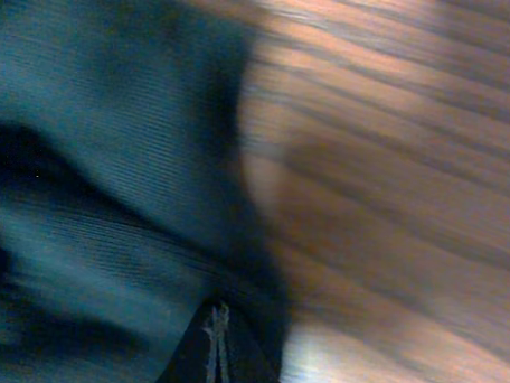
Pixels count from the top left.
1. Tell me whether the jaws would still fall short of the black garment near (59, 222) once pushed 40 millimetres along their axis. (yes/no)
no
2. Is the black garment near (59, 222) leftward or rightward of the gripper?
left
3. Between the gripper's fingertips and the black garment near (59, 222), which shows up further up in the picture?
the black garment near (59, 222)
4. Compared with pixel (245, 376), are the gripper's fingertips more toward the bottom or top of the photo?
top
